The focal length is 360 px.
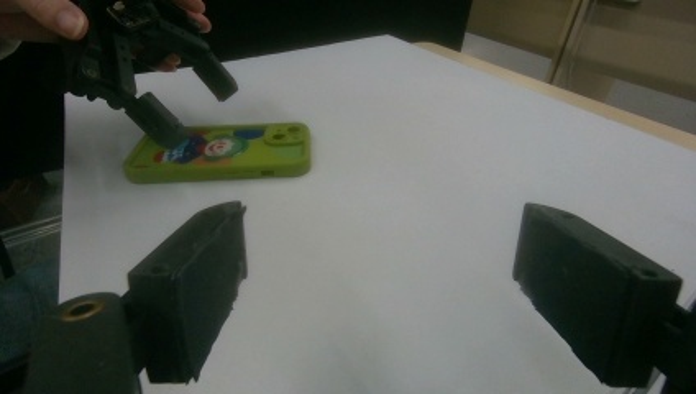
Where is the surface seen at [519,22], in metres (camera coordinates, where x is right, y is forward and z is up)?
(0.827, 1.698, 0.849)

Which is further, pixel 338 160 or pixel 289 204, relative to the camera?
pixel 338 160

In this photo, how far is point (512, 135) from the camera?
1.161 feet

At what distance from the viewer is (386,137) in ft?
1.15

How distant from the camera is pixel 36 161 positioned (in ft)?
3.66

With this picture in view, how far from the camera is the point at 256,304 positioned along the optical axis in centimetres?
19.8

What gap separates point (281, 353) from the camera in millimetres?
176

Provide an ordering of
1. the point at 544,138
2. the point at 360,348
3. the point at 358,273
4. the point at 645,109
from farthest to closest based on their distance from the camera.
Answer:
the point at 645,109 → the point at 544,138 → the point at 358,273 → the point at 360,348

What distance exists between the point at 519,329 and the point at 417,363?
0.06m

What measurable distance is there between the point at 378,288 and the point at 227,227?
0.14 m

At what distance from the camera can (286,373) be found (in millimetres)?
169

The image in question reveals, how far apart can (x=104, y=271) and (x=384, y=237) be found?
0.17 meters

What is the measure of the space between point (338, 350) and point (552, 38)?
6.142ft

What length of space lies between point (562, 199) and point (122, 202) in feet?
1.10

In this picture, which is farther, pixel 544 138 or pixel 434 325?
pixel 544 138

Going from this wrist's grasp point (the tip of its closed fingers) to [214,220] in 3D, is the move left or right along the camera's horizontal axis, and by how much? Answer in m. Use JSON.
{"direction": "left", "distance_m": 0.041}

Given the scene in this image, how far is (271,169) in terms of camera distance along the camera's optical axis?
0.29 metres

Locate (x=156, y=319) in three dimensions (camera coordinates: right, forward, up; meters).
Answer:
(-0.035, 0.064, -0.022)

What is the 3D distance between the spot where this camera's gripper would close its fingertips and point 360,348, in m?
0.10

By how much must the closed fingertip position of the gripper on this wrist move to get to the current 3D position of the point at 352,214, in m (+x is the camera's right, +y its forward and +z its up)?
(-0.005, 0.146, -0.003)

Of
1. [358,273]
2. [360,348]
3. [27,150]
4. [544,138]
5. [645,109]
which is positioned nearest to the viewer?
[360,348]

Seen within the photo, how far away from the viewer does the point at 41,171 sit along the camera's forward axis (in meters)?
1.16

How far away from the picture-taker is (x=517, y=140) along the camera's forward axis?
1.135ft

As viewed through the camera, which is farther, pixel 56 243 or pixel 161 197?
pixel 56 243

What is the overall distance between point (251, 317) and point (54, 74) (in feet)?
0.86

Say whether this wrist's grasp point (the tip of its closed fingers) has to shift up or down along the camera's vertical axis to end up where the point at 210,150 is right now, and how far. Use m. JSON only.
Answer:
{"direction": "up", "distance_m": 0.050}

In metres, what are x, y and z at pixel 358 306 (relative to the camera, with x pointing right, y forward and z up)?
(0.006, 0.199, -0.060)
